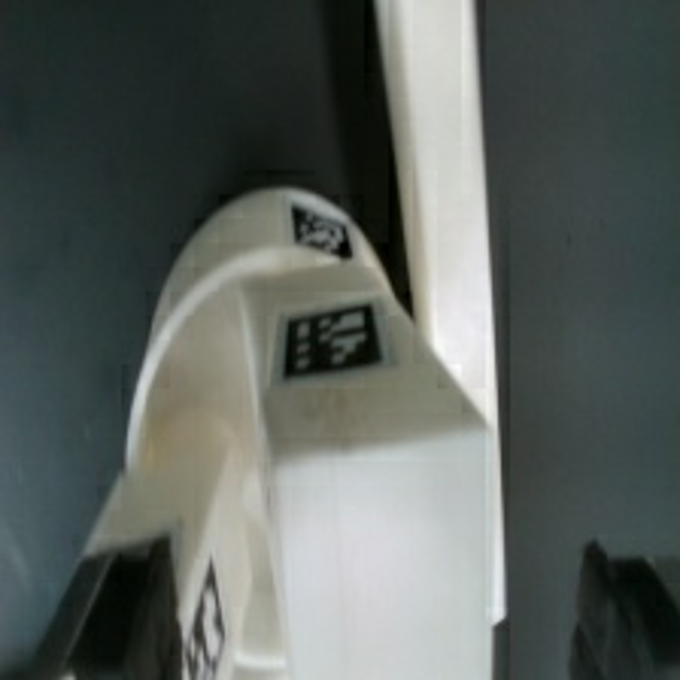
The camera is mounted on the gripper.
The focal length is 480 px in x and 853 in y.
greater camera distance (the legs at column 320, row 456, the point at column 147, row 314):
point at column 147, row 314
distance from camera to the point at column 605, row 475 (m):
0.229
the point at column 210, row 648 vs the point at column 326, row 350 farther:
point at column 210, row 648
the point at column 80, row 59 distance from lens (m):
0.147
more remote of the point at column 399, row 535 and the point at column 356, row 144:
point at column 356, row 144
